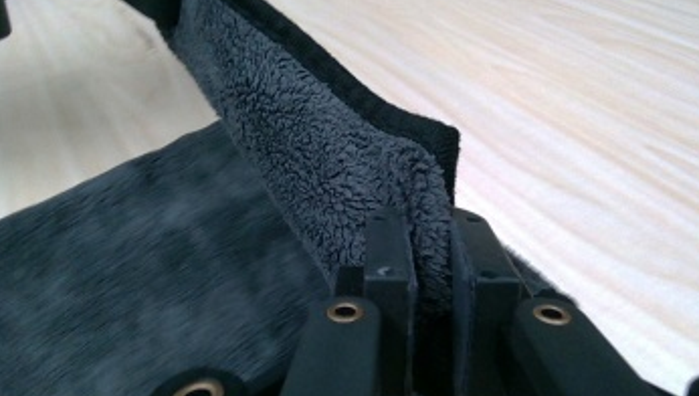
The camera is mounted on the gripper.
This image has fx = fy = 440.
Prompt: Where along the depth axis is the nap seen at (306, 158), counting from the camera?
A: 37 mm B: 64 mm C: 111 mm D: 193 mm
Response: C

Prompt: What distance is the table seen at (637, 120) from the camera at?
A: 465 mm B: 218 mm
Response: B

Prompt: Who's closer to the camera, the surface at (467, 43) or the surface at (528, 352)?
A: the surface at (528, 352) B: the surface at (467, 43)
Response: A

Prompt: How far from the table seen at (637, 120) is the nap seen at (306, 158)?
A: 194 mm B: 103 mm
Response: A

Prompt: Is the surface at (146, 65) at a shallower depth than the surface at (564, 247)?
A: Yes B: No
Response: B

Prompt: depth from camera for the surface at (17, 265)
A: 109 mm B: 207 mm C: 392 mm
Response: B

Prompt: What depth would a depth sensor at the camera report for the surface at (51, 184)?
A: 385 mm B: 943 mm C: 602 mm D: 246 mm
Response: D

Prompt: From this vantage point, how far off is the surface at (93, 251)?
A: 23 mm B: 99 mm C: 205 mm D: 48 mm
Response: C

